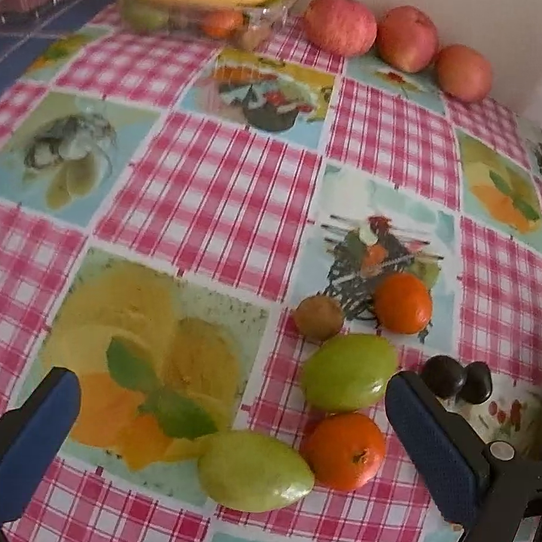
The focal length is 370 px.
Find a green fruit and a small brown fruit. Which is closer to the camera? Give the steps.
Green fruit: pixel (247, 472), depth ≈ 13.7 cm
Small brown fruit: pixel (317, 316), depth ≈ 18.6 cm
Compare the depths: 13.7 < 18.6
Closer to the camera: green fruit
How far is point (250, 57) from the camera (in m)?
0.319
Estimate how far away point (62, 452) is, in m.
0.158
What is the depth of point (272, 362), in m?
0.193
